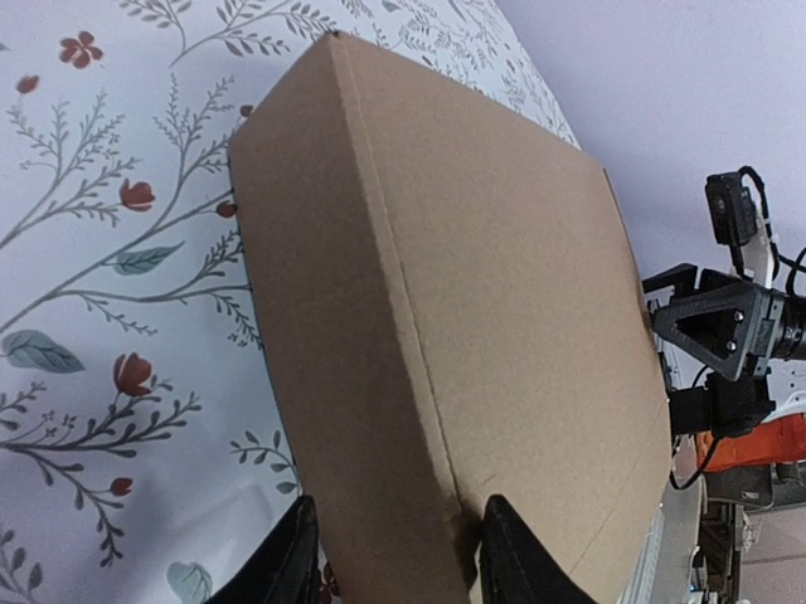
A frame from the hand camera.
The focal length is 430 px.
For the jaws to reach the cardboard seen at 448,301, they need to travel 0.012 meters right, 0.042 meters up and 0.031 meters forward.
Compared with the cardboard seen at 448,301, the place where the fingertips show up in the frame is lower.
